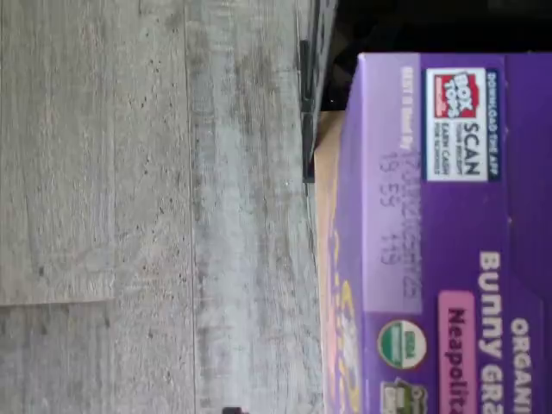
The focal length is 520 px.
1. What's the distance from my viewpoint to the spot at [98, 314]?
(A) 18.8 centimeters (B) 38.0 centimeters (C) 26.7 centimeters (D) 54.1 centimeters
(B)
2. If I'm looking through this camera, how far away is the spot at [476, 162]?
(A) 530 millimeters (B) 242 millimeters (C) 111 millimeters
(C)
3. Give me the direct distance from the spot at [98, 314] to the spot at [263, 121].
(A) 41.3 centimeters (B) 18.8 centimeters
(B)
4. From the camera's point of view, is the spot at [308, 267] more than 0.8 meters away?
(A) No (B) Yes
(A)
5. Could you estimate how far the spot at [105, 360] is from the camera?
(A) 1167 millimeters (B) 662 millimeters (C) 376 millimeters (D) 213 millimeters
(C)
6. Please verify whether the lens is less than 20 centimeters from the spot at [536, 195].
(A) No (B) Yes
(B)
